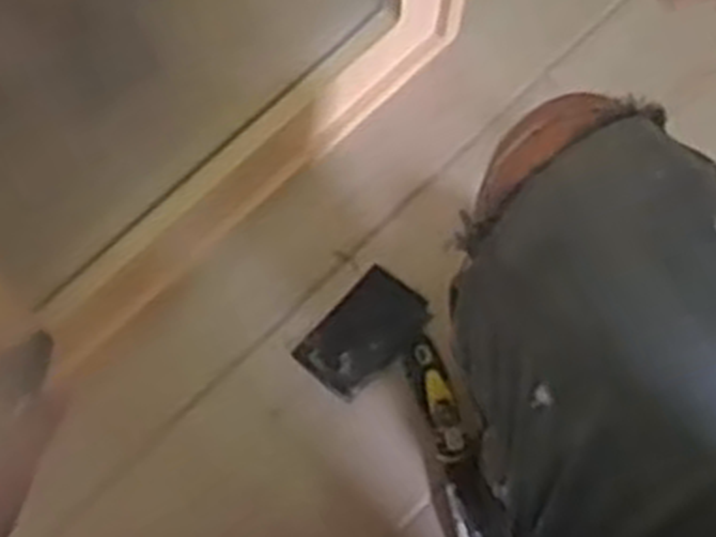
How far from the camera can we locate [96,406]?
97.4cm

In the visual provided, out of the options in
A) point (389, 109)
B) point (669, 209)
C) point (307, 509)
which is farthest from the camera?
point (389, 109)

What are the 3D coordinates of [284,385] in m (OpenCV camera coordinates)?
(-0.063, 0.101, 0.987)

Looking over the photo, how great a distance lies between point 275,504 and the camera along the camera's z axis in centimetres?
96.0

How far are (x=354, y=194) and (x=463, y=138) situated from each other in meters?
0.11

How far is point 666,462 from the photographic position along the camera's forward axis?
525 millimetres

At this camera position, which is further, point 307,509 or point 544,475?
point 307,509

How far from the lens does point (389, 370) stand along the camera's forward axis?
991 millimetres

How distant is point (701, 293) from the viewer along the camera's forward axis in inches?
20.58

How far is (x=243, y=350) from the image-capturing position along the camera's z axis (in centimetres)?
99.2

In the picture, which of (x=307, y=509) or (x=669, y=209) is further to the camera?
(x=307, y=509)

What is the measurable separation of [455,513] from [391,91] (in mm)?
382

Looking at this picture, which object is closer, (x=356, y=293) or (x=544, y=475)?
(x=544, y=475)

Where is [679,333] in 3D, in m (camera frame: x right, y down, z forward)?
(0.141, 0.029, 0.517)

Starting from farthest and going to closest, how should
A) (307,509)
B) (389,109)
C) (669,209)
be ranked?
(389,109) → (307,509) → (669,209)

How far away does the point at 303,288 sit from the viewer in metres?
1.02

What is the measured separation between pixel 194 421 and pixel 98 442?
0.271ft

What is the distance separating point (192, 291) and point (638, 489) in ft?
1.80

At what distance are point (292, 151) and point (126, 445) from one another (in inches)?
11.79

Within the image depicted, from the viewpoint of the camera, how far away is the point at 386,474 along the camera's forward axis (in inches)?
38.09

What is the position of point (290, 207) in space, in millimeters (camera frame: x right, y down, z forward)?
(-61, -55, 1036)

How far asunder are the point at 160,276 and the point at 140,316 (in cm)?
3.9

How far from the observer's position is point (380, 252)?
103.2cm
